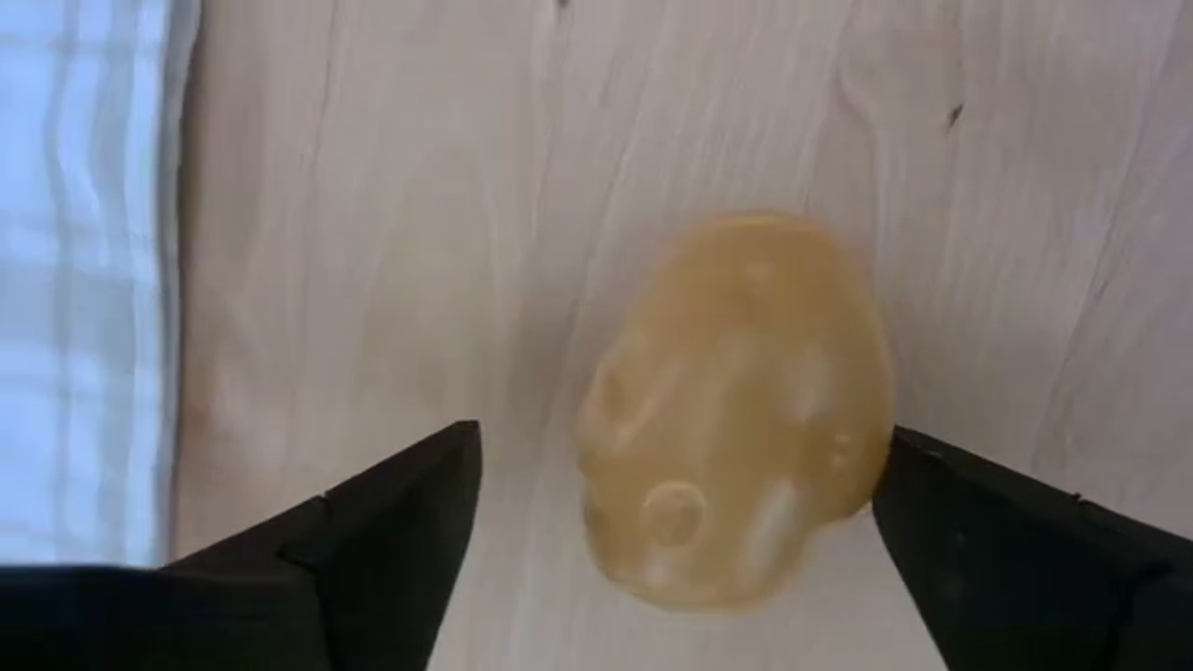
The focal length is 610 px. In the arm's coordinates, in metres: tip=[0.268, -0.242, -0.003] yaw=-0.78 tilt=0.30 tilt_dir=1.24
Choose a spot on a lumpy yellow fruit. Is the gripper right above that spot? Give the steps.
Lumpy yellow fruit: at (735, 427)
Going straight down, the gripper lands at: (657, 446)
Gap right in the image ≈ 0.011 m
Gap up in the image ≈ 0.010 m
Image right, in the arm's axes = (cos(yaw), sin(yaw)) = (cos(-0.78), sin(-0.78)) = (0.711, -0.703)
Image up, in the arm's axes = (-sin(yaw), cos(yaw)) = (0.703, 0.711)
Move = gap right × image right + gap up × image up = 0.011 × (0.711, -0.703) + 0.010 × (0.703, 0.711) = (0.015, -0.001) m
Goal = tip + move = (0.268, -0.242) + (0.015, -0.001) = (0.283, -0.243) m
Length of the move = √(0.015² + (-0.001)²) = 0.015 m
Lined up (within 0.02 m)? 0.015 < 0.02, so yes
